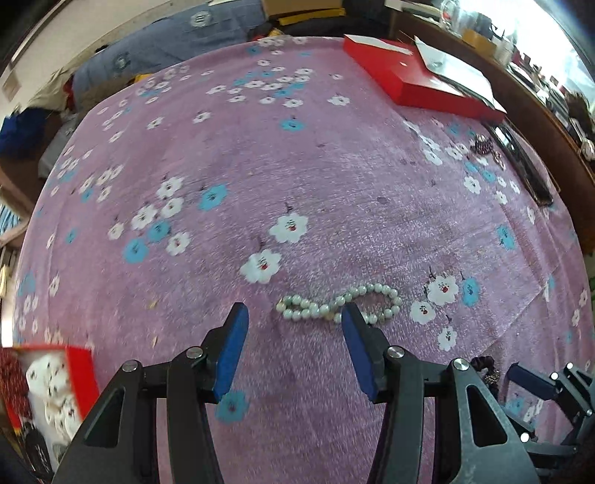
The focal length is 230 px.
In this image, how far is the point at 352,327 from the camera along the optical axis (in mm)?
98

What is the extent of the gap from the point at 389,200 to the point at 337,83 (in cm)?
19.7

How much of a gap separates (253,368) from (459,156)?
0.281 meters

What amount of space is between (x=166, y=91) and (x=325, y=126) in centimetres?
28.8

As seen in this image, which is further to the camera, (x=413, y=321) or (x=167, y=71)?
(x=167, y=71)

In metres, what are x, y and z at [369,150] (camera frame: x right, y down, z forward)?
(0.067, -0.090, 0.190)

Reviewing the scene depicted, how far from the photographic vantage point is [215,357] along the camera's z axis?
0.079 m

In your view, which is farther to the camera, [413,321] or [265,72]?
[265,72]

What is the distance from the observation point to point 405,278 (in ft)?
0.470

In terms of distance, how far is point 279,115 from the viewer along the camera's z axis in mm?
213

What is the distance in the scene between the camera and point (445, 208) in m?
0.165

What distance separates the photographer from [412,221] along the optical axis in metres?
0.160

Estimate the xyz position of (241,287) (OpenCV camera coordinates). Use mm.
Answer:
(-35, 25, 143)

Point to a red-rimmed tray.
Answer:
(80, 368)

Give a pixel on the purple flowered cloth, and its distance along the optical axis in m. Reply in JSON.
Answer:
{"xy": [297, 167], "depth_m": 0.181}

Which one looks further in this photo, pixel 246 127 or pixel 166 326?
pixel 246 127

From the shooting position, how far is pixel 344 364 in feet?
0.405

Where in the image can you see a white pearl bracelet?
(338, 302)

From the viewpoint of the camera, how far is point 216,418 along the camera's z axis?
0.109 m

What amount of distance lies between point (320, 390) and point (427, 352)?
7.4cm
